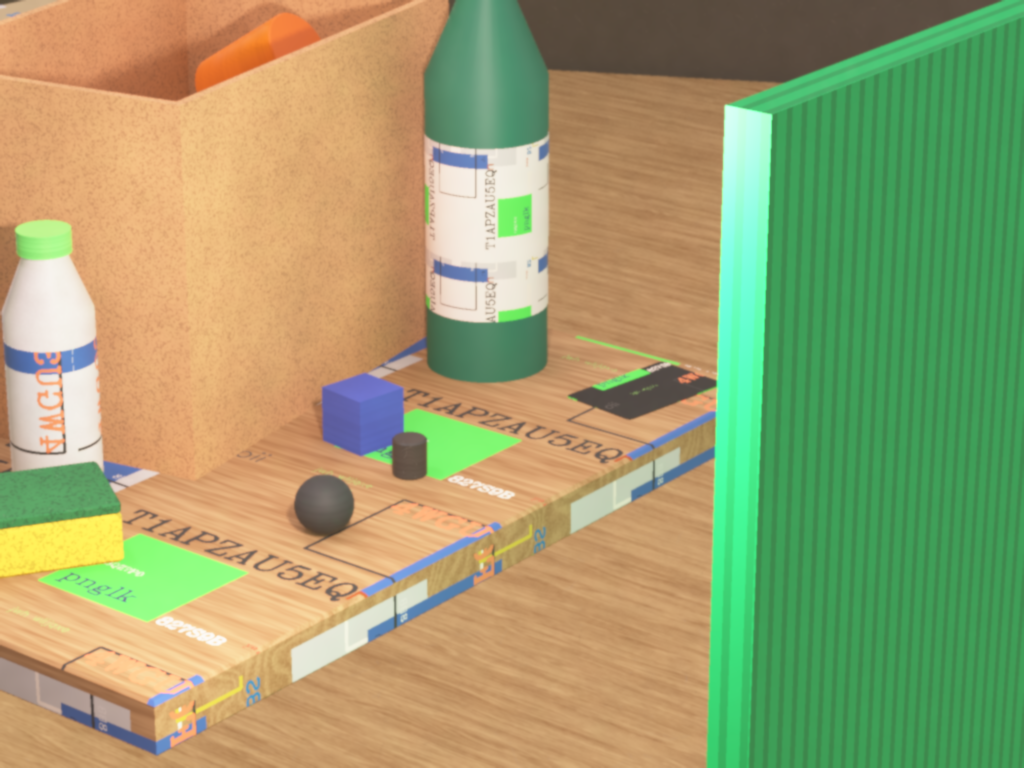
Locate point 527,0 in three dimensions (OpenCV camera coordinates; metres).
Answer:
(0.028, -0.688, 5.134)

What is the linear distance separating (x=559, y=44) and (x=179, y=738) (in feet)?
12.627

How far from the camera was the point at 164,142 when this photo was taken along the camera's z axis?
5.105 feet

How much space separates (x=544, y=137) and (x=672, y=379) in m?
0.171

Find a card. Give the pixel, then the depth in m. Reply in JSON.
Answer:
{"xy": [645, 390], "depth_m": 1.753}

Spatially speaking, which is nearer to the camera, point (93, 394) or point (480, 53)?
point (93, 394)

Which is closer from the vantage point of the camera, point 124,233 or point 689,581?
point 124,233

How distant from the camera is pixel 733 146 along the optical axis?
1.050 m

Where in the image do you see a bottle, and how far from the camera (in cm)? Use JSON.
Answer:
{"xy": [50, 354], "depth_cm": 155.5}

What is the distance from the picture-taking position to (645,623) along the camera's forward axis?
305.1cm

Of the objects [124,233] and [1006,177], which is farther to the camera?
[124,233]

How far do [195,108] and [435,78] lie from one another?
20.4 cm

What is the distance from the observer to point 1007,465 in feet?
4.123

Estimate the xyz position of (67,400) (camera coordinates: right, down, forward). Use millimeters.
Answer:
(-244, 9, 1567)

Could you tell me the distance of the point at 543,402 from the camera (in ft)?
5.696

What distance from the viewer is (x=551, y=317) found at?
12.945 feet

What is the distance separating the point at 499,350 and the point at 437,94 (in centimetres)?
16.4

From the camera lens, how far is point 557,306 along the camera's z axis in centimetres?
398.8

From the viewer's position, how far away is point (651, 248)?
4226 mm
